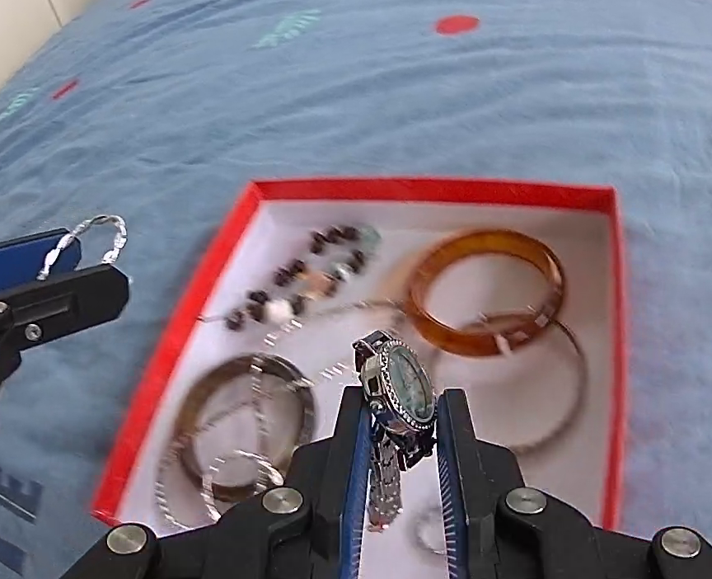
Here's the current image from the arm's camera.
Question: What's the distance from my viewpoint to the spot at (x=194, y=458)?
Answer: Somewhere near 0.230 meters.

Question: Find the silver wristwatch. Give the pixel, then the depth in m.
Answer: (x=403, y=387), 0.122 meters

